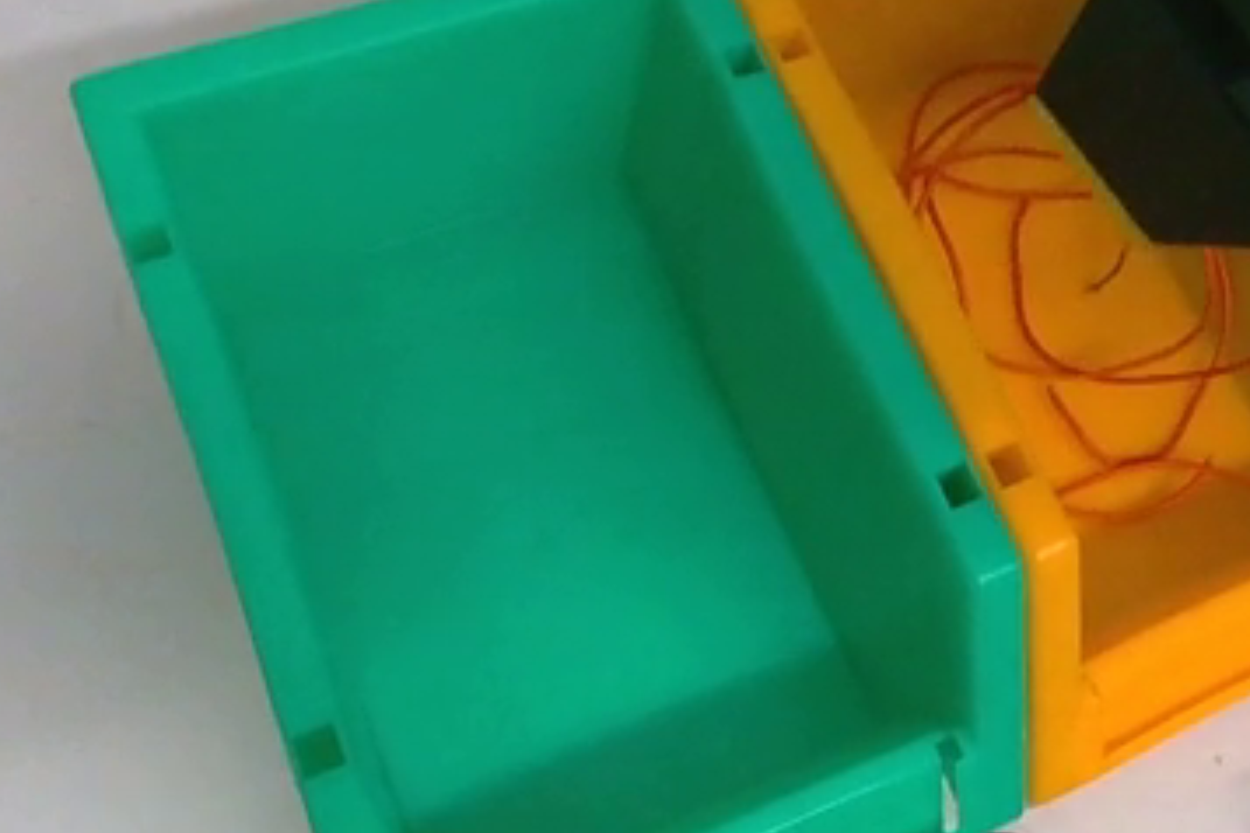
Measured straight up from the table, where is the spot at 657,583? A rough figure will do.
It's 0 inches up.
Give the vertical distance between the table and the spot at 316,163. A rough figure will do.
Its height is 2 inches.
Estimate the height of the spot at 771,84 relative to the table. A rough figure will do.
It's 3 inches up.
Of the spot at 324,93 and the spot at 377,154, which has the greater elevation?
It's the spot at 324,93.
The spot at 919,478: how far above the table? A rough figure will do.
Its height is 3 inches.
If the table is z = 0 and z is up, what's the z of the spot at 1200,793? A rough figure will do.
It's 0 inches up.
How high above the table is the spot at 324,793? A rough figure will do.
Its height is 3 inches.
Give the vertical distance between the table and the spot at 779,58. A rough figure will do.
It's 3 inches up.
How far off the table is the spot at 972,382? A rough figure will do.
It's 3 inches up.
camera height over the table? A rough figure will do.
The camera is at 11 inches.
